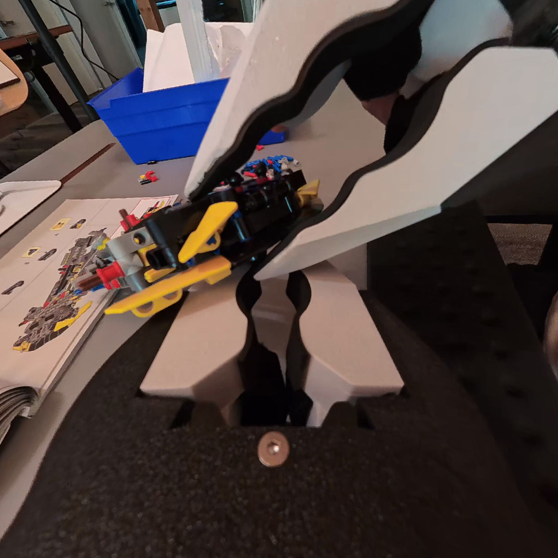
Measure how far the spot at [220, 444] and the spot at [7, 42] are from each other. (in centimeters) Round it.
221 cm
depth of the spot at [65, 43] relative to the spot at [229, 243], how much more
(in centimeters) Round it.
342 cm
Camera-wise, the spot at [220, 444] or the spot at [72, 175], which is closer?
The spot at [220, 444]
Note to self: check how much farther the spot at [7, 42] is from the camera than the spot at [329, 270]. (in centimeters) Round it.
116 cm
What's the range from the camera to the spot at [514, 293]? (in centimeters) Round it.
18 cm
